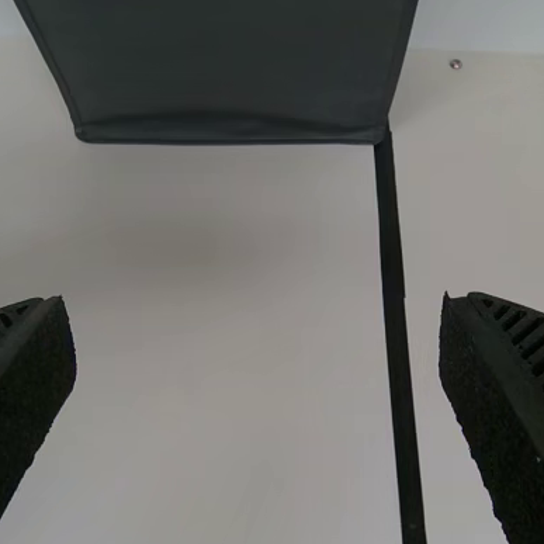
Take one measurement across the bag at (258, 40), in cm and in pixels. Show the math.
Physical span ≈ 29.0 cm
Endpoints: (35, 40), (406, 40)
Span in the image = 406 − 35 = 371 px
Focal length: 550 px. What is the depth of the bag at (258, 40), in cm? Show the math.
Distance from the camera = focal length × physical span / span in the image = 550 × 29.0 / 371 = 43.0 cm
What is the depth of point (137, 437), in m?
0.414
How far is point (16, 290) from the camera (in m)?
0.460
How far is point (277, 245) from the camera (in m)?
0.489
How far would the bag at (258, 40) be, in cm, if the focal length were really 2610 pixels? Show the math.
Distance from the camera = focal length × physical span / span in the image = 2610 × 29.0 / 371 = 204.0 cm
